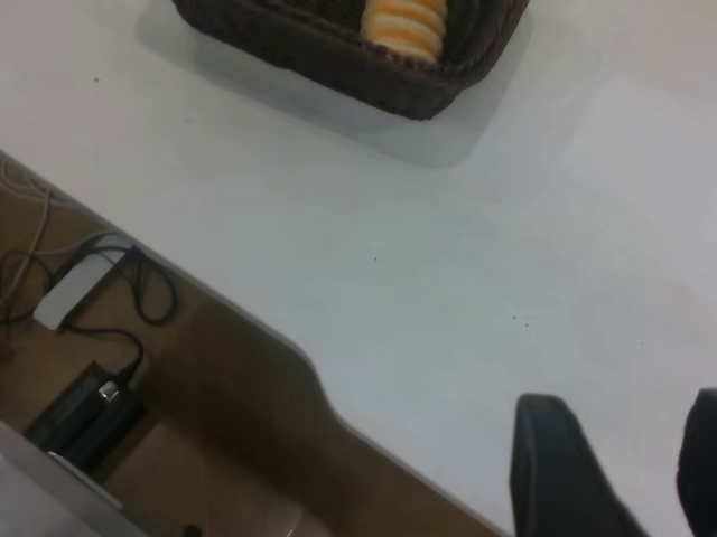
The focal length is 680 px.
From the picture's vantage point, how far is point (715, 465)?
11.8 centimetres

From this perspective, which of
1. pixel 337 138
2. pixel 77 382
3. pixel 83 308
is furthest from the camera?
pixel 83 308

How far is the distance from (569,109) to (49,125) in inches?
15.93

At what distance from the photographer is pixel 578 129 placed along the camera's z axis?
21.22 inches

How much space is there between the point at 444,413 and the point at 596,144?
0.817 feet

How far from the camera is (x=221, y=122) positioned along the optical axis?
53.0 cm

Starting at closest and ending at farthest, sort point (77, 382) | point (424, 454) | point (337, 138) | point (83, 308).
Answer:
point (424, 454) < point (337, 138) < point (77, 382) < point (83, 308)

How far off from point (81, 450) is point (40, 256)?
1.448 ft

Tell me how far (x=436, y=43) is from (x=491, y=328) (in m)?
0.216

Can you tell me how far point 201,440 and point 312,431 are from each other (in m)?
0.203

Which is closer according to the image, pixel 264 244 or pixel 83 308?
pixel 264 244

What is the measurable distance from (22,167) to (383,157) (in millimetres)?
270

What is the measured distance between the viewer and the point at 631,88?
55.7cm

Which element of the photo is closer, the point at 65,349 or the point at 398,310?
the point at 398,310

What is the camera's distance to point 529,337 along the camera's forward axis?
0.463 m

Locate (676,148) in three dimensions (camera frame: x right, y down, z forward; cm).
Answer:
(25.1, -9.8, 53.4)

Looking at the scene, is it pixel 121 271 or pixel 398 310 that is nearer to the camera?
pixel 398 310

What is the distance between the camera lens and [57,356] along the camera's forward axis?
1320mm

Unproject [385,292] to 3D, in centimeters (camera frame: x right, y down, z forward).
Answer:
(2.3, 1.3, 47.4)

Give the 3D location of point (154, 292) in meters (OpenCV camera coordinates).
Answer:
(-0.400, 0.037, 1.378)

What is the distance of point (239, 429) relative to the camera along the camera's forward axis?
126.3 cm

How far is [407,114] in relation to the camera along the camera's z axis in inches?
20.84

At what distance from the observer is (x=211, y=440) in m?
1.256
